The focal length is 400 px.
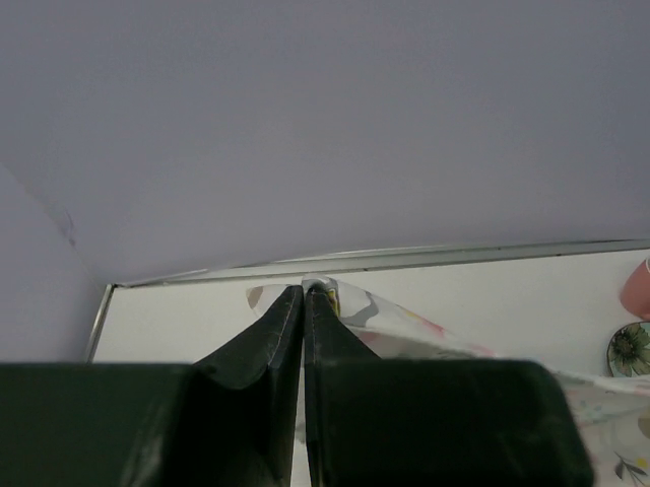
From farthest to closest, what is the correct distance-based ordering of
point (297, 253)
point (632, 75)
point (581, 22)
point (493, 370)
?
point (297, 253)
point (632, 75)
point (581, 22)
point (493, 370)

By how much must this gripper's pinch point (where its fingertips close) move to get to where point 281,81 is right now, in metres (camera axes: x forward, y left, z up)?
(0.347, 0.043, 0.228)

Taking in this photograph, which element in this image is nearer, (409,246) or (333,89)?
(333,89)

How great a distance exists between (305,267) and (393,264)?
175 mm

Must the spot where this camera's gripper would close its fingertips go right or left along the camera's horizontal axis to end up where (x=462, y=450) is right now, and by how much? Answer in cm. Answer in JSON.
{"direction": "right", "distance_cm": 1.6}

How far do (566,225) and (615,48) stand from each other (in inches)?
14.35

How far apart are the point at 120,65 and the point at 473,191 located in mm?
556

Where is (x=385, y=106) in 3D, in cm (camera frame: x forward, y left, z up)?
(53.4, -8.8, 19.4)

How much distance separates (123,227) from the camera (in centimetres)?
68.3

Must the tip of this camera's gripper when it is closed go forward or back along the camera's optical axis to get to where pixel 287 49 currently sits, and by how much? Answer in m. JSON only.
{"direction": "forward", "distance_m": 0.315}

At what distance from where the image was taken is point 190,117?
0.524m

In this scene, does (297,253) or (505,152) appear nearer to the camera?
(505,152)

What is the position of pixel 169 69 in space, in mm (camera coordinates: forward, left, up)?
(472, 182, 216)

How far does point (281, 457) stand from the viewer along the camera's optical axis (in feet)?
0.241

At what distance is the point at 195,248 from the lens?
2.439ft

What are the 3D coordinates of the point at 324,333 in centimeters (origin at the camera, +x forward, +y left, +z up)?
(9.6, -0.1, -2.0)

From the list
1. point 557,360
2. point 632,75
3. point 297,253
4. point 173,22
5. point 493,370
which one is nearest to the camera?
point 493,370

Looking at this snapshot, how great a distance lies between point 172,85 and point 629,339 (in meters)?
0.795

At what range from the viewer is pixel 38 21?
419 millimetres

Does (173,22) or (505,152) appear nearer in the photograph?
(173,22)

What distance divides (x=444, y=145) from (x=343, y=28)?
0.237 meters

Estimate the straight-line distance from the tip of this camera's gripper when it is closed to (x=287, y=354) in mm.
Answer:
62

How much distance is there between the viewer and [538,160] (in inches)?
24.92

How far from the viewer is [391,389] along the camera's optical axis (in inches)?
1.28

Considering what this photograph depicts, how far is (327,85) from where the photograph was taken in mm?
505

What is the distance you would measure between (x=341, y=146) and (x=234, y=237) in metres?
0.273

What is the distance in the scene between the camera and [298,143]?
1.881 ft
